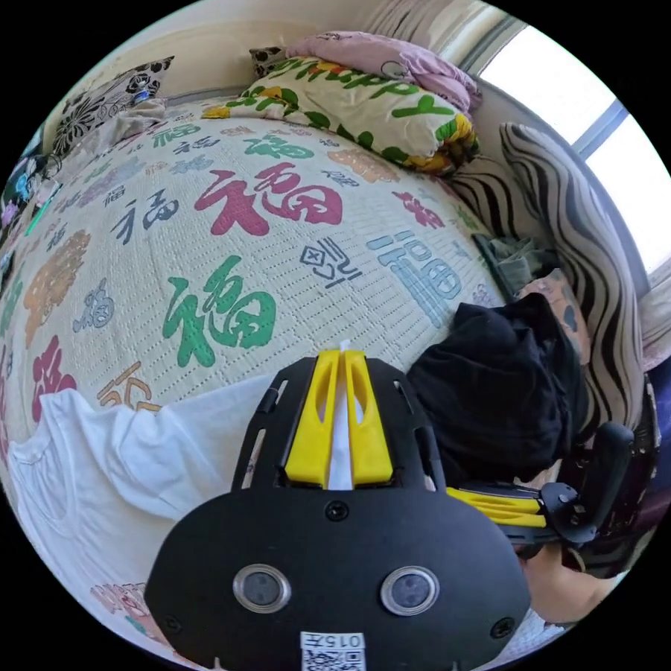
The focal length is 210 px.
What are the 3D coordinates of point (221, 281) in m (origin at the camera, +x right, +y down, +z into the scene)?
(-0.125, -0.061, 0.208)

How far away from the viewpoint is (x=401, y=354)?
0.238 m

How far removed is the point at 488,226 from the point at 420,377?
732mm

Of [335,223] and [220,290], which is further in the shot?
[335,223]

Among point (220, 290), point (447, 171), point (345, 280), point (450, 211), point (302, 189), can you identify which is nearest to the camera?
point (220, 290)

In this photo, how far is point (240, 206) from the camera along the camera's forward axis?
0.850ft

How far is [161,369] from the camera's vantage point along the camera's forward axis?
15.8 cm

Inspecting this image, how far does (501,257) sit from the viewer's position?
0.420 m

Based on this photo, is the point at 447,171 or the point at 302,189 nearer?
the point at 302,189

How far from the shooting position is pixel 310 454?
0.065 metres

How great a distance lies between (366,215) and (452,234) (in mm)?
249

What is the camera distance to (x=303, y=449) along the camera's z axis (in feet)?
0.219

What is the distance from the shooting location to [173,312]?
0.181m

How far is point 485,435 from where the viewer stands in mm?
169

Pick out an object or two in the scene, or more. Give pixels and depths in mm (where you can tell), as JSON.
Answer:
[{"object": "white t-shirt", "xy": [109, 466]}, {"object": "patterned bedspread", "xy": [228, 206], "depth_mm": 254}, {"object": "black garment", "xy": [497, 392], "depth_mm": 180}, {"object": "striped cushion", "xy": [570, 228]}]

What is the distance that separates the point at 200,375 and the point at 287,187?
323mm

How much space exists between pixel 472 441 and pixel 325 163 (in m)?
0.568

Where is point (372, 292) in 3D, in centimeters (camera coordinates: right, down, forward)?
(4.7, -5.5, 26.1)
